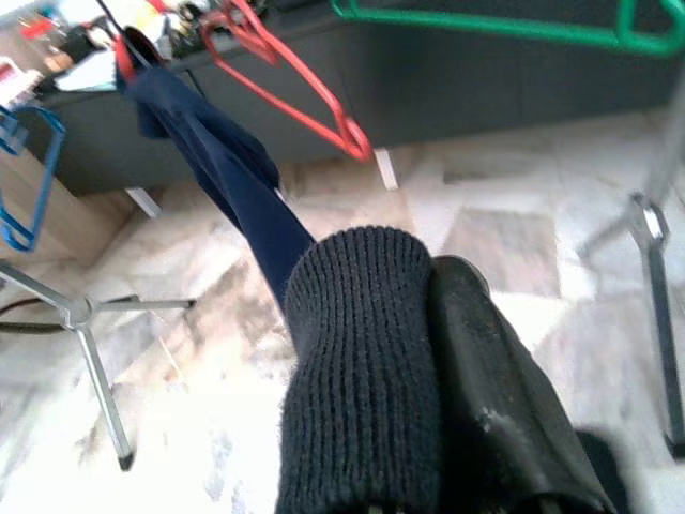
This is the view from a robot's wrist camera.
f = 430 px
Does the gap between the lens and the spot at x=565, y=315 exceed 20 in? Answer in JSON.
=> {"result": true}
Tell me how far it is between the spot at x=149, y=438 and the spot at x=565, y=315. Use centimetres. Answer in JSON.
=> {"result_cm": 98.8}
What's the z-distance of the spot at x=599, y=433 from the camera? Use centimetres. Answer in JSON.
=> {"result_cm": 75.4}
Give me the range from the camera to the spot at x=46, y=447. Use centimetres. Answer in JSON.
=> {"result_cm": 112.9}
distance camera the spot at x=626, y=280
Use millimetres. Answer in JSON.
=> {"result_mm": 913}
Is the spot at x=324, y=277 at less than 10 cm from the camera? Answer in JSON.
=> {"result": true}
